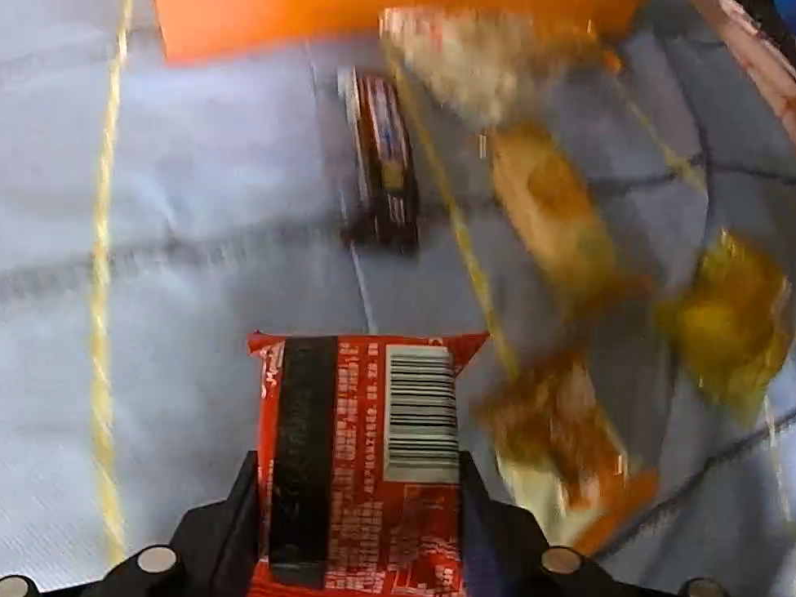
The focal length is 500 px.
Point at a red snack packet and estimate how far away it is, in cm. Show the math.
Position in the image: (365, 465)
Edge pixels: (260, 484), (459, 485)
Size in pixels = sqrt((459 - 260)^2 + (485 - 484)^2) = 199 px
Physical size ≈ 4.2 cm
Distance from the camera = focal length * physical size / size in pixels = 500 * 4.2 / 199 = 10.6 cm
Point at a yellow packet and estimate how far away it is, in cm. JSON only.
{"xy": [731, 318], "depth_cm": 17.9}
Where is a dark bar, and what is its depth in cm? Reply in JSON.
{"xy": [385, 163], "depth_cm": 22.8}
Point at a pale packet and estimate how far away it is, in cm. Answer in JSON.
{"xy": [470, 57], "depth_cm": 23.5}
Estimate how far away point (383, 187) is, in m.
0.227
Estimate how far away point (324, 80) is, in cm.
26.2
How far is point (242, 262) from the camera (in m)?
0.217
